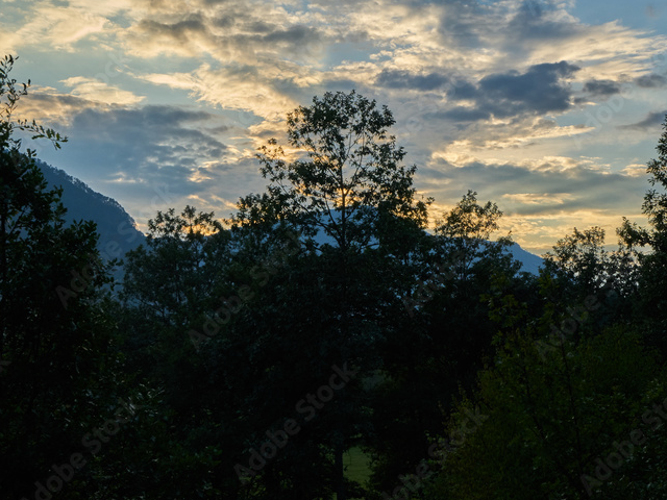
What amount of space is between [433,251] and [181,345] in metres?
16.5

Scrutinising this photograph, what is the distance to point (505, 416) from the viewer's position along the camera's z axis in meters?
10.2

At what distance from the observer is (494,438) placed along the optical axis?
11833 mm

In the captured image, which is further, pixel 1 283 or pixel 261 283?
pixel 261 283

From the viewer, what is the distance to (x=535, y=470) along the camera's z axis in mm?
9002

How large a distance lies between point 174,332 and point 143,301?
18.1m

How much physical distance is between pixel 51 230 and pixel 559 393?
7.13 m

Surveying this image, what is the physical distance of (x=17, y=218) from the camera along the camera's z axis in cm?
818

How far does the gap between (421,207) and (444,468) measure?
1734cm

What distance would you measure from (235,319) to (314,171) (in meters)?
8.32

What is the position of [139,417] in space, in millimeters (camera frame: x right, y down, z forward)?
(-2644, 2281, 8185)

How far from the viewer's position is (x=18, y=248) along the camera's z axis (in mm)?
7777

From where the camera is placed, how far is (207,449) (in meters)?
8.59

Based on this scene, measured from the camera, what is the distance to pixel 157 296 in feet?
174

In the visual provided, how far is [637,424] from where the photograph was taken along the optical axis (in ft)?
27.5

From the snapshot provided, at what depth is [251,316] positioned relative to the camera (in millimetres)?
29313

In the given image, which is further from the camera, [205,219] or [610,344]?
[205,219]

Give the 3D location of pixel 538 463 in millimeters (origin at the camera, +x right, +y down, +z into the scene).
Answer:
(2860, 2975, 8247)

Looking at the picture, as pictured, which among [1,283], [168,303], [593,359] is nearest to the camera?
[1,283]

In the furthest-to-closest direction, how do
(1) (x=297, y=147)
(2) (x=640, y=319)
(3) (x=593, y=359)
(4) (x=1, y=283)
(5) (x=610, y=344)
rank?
1. (1) (x=297, y=147)
2. (2) (x=640, y=319)
3. (5) (x=610, y=344)
4. (3) (x=593, y=359)
5. (4) (x=1, y=283)

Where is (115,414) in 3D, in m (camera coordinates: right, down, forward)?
(-2.88, 2.17, 7.94)

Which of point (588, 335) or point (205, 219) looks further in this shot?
point (205, 219)

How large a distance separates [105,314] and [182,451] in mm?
2169
